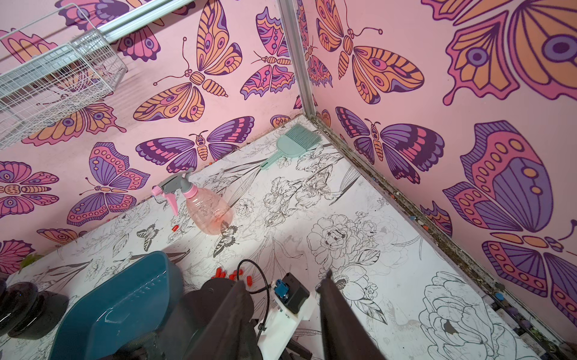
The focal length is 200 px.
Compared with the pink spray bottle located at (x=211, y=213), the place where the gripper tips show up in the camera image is lower.
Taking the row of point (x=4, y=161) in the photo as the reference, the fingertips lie below it.
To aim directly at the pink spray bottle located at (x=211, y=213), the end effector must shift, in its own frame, down.
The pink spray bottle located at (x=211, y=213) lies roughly 16.0 inches from the fingertips.
